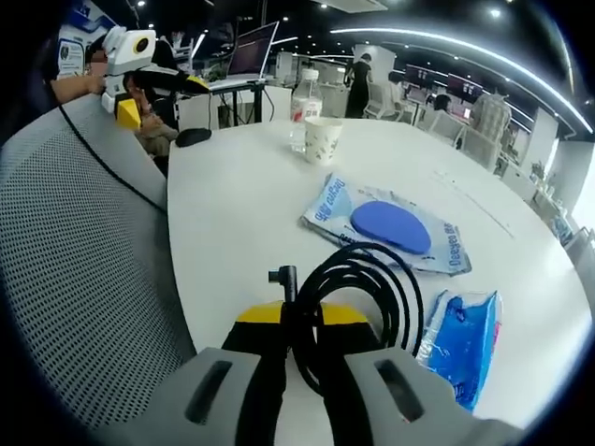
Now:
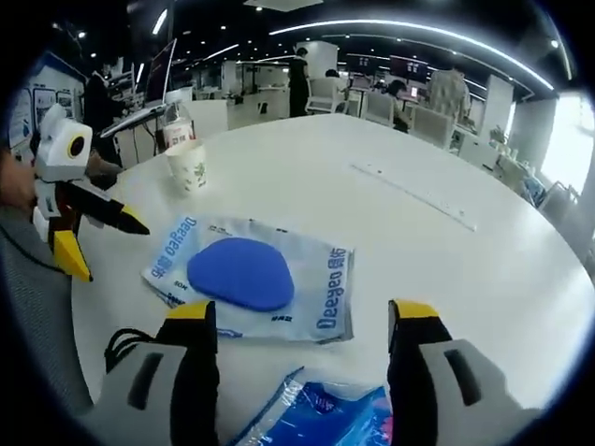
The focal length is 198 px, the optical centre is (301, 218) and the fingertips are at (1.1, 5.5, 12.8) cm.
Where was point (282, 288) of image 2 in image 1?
[424, 239]
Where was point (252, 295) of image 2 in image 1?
[405, 241]
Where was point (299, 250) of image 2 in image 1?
[425, 219]
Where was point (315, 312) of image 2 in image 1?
[446, 256]
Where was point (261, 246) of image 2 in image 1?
[403, 211]
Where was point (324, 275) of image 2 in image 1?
[444, 236]
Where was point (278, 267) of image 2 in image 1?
[418, 226]
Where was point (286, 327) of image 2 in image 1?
[432, 263]
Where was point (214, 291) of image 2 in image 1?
[377, 235]
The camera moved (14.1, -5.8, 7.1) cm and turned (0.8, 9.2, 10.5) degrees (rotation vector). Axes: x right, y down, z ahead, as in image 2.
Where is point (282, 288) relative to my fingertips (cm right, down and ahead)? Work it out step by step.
Match in image 1: (424, 239)
Lens distortion: too large to triangulate
Depth: about 16.8 cm
Right of the camera: about -1.7 cm
Down from the camera: about 6.2 cm
Offset = (right, down, depth) - fingertips = (-1.7, 6.2, 16.8) - (1.1, 5.5, 12.8) = (-2.8, 0.7, 4.0) cm
If I closed now, would that point be between the fingertips? no
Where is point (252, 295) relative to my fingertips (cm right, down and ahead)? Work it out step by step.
Match in image 1: (405, 241)
Lens distortion: too large to triangulate
Depth: about 16.1 cm
Right of the camera: about -4.4 cm
Down from the camera: about 6.8 cm
Offset = (right, down, depth) - fingertips = (-4.4, 6.8, 16.1) - (1.1, 5.5, 12.8) = (-5.5, 1.3, 3.3) cm
If I closed now, would that point be between the fingertips? no
